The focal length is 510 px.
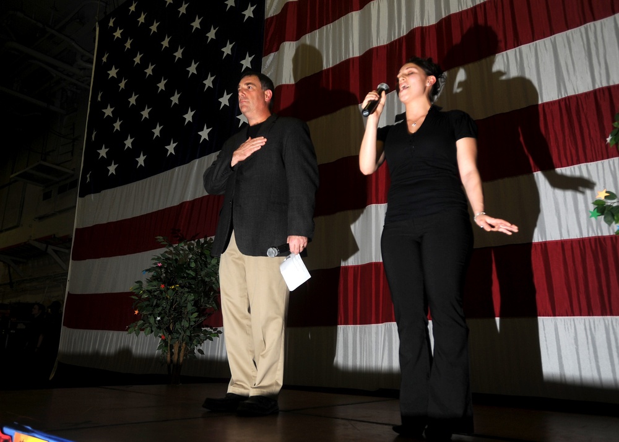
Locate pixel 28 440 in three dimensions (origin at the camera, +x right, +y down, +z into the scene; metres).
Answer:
(-0.60, 0.47, 1.08)

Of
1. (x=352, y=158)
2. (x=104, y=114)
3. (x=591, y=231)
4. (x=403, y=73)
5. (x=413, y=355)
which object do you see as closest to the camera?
(x=413, y=355)

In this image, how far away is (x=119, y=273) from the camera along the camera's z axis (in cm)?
438

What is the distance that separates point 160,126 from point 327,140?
6.19 ft

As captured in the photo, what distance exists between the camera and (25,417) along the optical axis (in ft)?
5.18

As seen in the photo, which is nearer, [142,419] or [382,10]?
[142,419]

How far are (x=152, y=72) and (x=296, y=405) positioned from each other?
11.8ft

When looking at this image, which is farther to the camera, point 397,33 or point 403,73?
point 397,33

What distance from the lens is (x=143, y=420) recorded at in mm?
1598

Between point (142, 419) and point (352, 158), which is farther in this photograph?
point (352, 158)

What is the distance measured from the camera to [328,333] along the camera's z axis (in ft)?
9.43

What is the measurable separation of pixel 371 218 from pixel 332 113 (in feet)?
2.54

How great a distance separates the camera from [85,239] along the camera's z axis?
4910 millimetres

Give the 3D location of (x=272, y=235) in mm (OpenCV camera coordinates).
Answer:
(-133, 53, 1837)

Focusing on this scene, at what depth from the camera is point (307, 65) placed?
342cm

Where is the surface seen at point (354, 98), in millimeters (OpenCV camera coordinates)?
(274, -747, 3105)

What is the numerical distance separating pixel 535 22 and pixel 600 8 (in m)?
0.28

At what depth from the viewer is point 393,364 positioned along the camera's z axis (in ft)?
8.50

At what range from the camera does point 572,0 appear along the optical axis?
7.93 feet

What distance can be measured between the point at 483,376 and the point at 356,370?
689 mm

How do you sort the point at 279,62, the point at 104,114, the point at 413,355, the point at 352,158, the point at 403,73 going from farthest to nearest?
1. the point at 104,114
2. the point at 279,62
3. the point at 352,158
4. the point at 403,73
5. the point at 413,355

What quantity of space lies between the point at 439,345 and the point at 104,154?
435 cm

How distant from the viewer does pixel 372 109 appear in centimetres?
166
